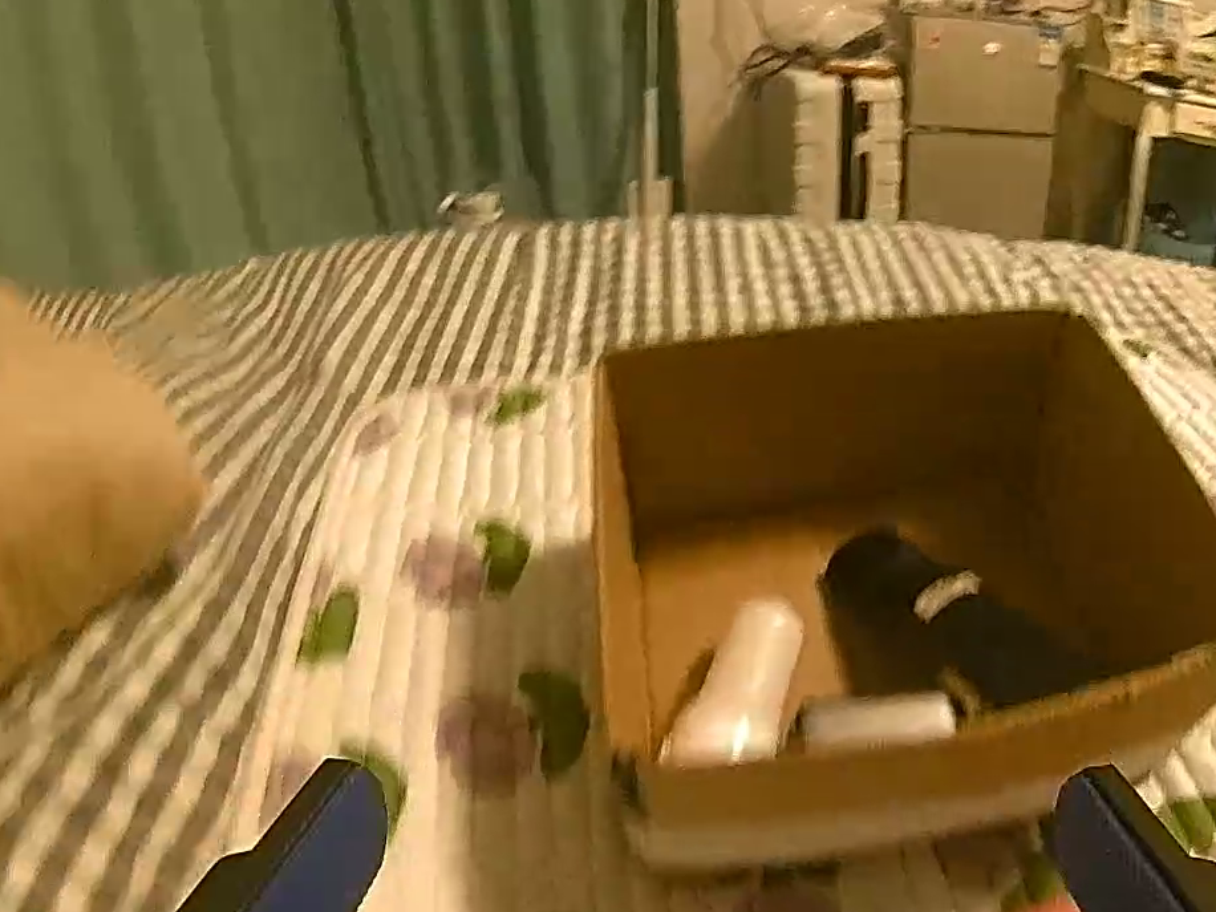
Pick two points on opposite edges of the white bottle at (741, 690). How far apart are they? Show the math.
Real span ≈ 3.2 cm
Edges: (709, 673), (784, 712)
Span in the image = √((784 − 709)² + (712 − 673)²) = 85 px
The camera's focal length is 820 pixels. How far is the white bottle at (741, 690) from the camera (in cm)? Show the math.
Depth = focal length × real span / span in the image = 820 × 3.2 / 85 = 30.9 cm
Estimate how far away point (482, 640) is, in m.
0.342
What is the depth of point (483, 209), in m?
1.571
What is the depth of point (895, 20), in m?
1.654
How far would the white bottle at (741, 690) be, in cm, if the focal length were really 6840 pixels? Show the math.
Depth = focal length × real span / span in the image = 6840 × 3.2 / 85 = 257.5 cm
